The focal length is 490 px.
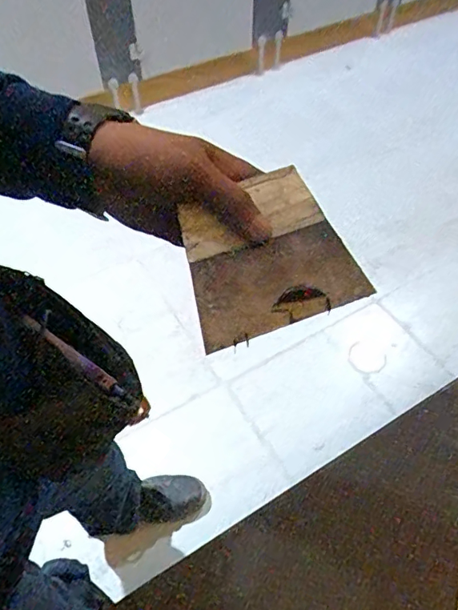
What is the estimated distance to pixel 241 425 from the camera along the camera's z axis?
1.425 m

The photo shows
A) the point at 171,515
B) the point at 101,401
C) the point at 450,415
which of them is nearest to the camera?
the point at 101,401

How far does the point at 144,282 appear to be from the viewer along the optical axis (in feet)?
5.255

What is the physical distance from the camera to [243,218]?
307 mm

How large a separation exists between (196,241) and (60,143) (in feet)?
0.369

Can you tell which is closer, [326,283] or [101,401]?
[326,283]

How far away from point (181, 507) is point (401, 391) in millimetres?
708

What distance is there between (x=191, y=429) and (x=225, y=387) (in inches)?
6.93

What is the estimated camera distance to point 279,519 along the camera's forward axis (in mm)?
467

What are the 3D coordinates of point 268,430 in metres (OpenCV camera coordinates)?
(0.112, 0.354, 1.382)

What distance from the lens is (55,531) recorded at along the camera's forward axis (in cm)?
120.0

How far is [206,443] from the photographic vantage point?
4.820 ft

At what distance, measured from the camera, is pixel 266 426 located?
1.393 meters

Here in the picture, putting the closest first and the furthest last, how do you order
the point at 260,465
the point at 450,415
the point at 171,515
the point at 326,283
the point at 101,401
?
the point at 326,283 < the point at 101,401 < the point at 450,415 < the point at 171,515 < the point at 260,465

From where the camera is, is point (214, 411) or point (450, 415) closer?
point (450, 415)

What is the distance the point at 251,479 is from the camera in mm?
1393

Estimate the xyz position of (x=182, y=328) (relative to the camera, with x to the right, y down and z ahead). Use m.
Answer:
(-0.149, 0.075, 1.555)

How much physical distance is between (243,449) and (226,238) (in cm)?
120.3

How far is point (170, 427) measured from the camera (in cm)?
152.1

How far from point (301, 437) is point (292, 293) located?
1.164 m

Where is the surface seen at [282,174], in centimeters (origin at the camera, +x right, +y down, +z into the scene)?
(3.5, -8.7, 32.4)

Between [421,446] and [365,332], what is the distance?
3.257ft

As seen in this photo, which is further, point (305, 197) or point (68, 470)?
point (68, 470)
